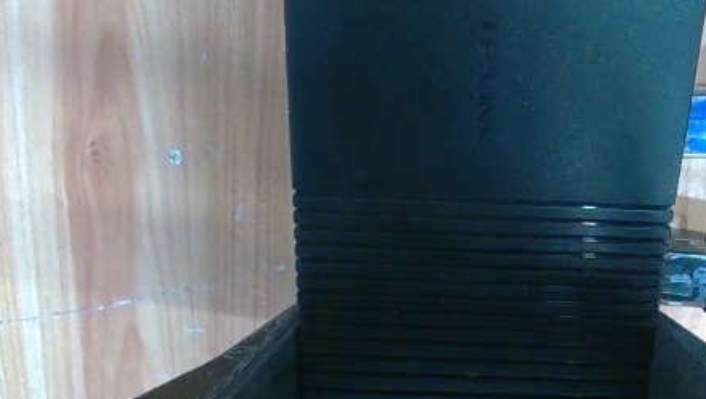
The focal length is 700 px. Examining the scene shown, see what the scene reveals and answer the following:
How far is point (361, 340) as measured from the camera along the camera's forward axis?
12.5 centimetres

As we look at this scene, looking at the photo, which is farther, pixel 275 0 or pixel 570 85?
pixel 275 0

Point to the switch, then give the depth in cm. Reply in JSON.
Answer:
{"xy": [490, 120], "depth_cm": 11.0}

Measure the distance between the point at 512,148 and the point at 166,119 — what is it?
0.07 meters

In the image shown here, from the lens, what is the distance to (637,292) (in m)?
0.11

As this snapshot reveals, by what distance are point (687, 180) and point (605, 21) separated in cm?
5.0

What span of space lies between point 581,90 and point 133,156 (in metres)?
0.09

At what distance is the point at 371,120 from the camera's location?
0.11 meters

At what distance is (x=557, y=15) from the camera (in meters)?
0.10

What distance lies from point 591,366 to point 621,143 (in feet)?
0.14

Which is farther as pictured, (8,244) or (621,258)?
(8,244)

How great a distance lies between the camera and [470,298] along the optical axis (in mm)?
120

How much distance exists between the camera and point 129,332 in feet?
0.54

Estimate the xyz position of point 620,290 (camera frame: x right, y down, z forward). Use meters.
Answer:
(0.047, 0.016, 0.115)

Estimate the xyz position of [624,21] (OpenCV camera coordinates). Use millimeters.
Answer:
(41, -27, 101)

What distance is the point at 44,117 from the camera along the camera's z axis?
0.15 m

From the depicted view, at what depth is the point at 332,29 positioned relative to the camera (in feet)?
0.36
